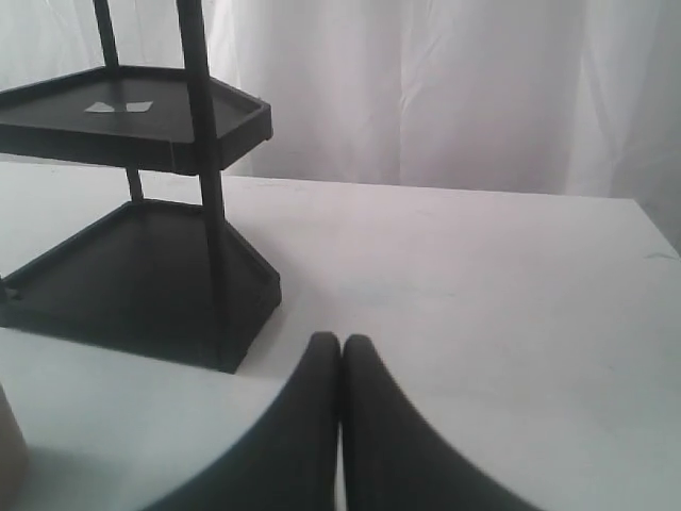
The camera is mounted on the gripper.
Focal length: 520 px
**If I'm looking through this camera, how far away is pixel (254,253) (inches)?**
20.3

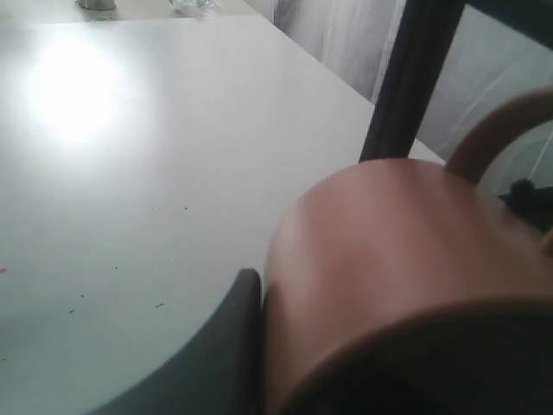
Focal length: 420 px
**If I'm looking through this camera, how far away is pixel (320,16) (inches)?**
40.2

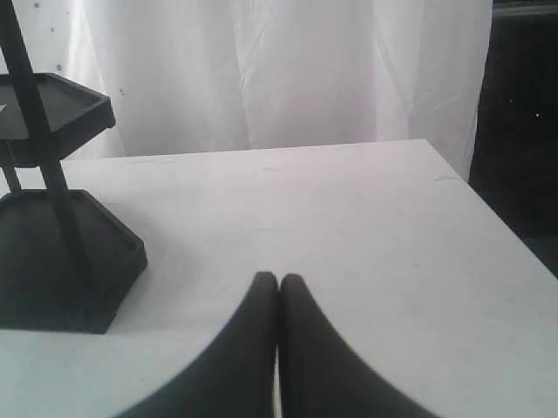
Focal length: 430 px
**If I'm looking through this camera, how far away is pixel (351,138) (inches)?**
29.6

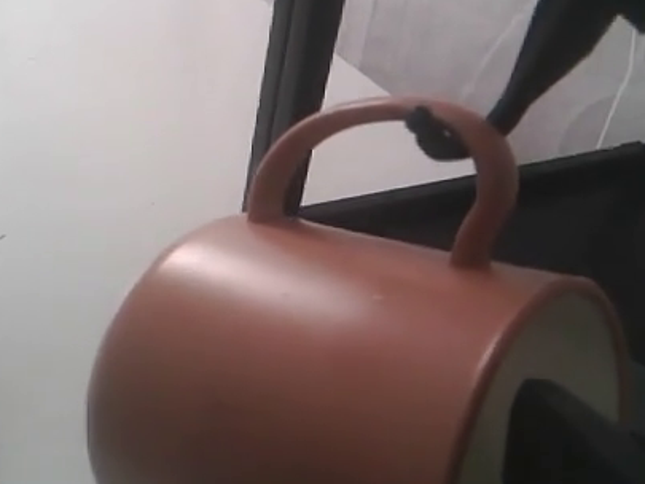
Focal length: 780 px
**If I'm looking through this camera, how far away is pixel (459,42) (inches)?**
30.4

